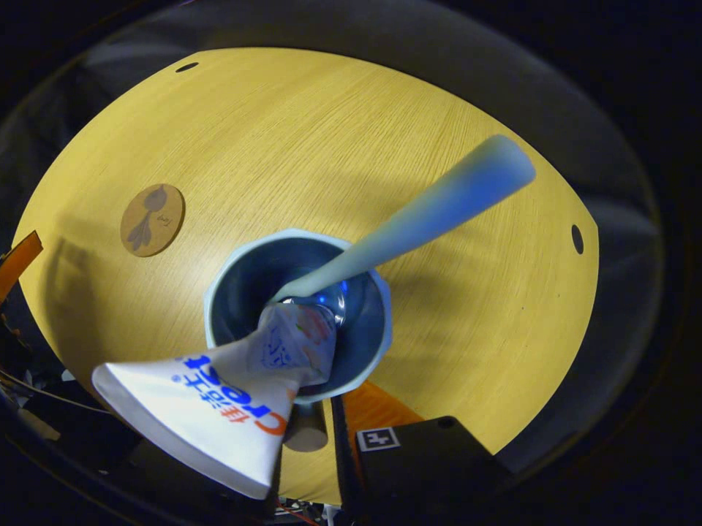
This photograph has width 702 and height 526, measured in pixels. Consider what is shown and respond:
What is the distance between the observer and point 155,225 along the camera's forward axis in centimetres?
16.9

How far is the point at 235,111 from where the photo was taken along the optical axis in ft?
0.67

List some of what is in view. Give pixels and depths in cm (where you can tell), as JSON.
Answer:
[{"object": "cup", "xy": [360, 336]}, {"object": "desk", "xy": [309, 146], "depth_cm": 20.9}]

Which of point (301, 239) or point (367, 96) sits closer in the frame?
point (301, 239)

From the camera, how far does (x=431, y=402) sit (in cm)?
18.7

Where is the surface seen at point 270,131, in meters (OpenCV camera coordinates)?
(-0.078, -0.164, 0.206)

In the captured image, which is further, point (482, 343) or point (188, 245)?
point (482, 343)

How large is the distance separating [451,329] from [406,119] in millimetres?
272

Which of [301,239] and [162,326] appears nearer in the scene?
[301,239]

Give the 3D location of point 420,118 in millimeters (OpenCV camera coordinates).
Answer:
(101, -209, 240)

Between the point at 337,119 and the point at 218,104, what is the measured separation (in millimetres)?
162

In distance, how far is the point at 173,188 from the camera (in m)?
0.18

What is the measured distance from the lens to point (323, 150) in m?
0.21

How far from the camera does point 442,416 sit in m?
0.18

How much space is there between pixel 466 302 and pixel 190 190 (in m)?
0.30

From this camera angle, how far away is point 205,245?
0.18 meters

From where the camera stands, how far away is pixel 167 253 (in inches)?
6.73

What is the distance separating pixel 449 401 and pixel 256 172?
32.5 centimetres
